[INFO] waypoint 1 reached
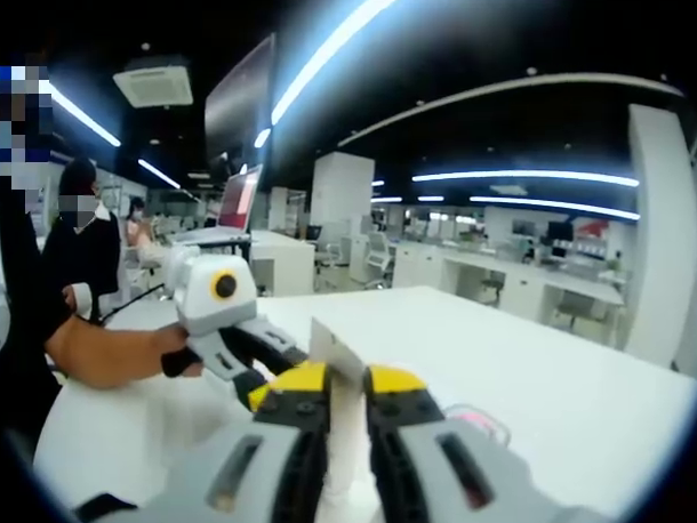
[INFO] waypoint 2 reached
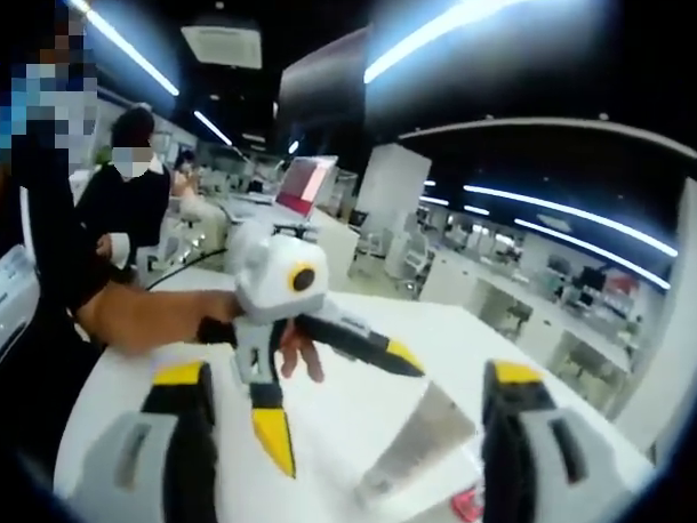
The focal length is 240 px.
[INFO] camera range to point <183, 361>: 29.7 centimeters
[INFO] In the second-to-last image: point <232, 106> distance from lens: 69.6 centimeters
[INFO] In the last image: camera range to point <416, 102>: 280.2 centimeters
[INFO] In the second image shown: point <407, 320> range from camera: 73.8 centimeters
